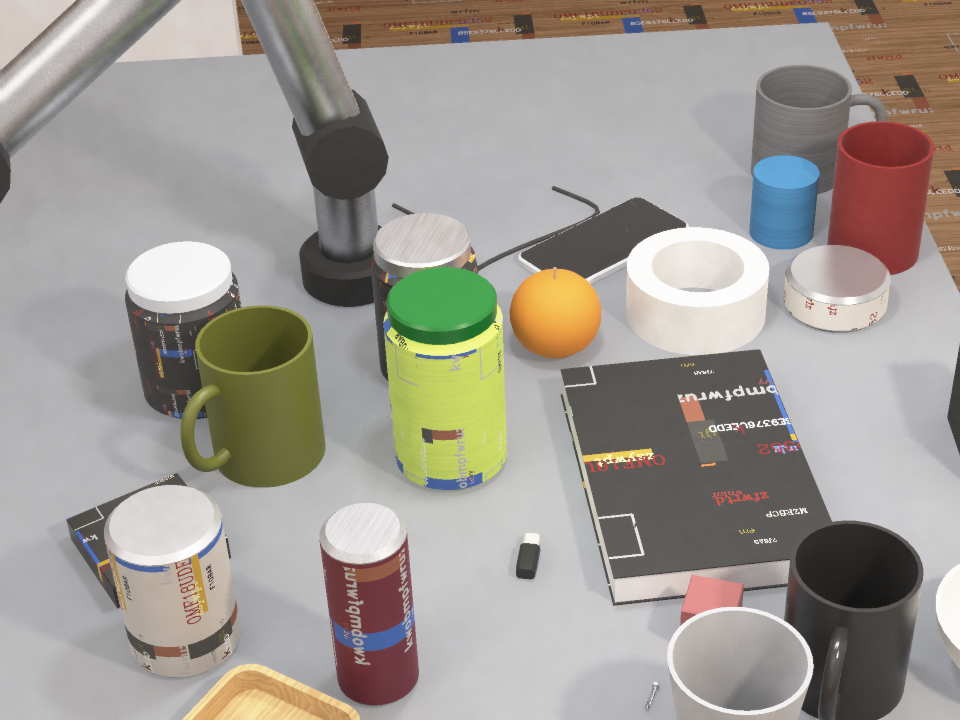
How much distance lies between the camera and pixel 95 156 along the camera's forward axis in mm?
1652

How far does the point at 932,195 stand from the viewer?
3246 mm

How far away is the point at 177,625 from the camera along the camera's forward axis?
107.1cm

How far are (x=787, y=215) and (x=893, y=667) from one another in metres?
0.528

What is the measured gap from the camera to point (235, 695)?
3.562 feet

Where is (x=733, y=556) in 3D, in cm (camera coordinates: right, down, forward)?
(17.1, 13.3, 113.9)

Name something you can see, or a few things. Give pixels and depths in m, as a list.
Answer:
- phone (601,240): 1.486 m
- jar (175,317): 1.257 m

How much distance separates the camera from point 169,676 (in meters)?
1.099

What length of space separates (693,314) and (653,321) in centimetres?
3.7

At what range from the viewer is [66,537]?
3.992 ft

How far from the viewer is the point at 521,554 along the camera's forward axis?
1171mm

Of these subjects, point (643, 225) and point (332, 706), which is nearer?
point (332, 706)

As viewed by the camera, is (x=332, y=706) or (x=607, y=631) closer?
(x=332, y=706)

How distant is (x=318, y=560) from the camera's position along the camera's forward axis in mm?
1188

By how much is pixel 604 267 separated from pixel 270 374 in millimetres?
376

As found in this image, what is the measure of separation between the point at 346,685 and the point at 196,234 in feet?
1.924

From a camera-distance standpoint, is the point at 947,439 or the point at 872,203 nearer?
the point at 947,439

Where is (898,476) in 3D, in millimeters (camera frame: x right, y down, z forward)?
(307, 85, 1236)
